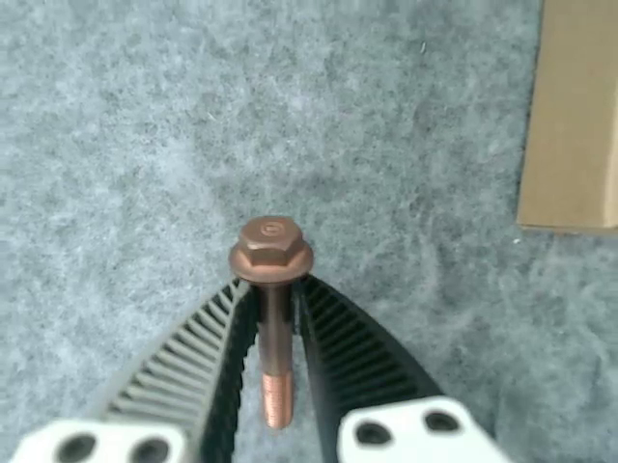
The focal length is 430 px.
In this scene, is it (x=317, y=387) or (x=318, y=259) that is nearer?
(x=317, y=387)

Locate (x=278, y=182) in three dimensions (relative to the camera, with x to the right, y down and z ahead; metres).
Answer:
(-0.009, -0.017, 0.138)

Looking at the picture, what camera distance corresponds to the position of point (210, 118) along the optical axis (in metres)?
0.137

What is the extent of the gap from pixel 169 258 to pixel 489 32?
0.409 feet

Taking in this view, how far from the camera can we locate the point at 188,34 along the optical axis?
0.442 feet

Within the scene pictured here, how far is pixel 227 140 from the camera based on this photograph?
0.138 m

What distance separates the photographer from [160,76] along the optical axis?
0.443ft

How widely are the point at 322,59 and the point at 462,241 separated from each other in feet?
0.240

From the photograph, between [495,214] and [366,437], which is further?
[495,214]

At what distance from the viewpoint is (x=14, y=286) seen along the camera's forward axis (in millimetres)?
135

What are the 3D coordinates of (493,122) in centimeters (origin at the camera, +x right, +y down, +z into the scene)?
(6.0, -3.6, 14.0)

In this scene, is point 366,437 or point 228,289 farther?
point 228,289

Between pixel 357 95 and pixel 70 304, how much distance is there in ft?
0.365

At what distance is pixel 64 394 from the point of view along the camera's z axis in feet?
0.452

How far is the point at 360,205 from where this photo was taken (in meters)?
0.139

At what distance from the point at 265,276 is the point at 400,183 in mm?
57

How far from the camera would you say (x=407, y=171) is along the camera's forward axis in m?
0.140
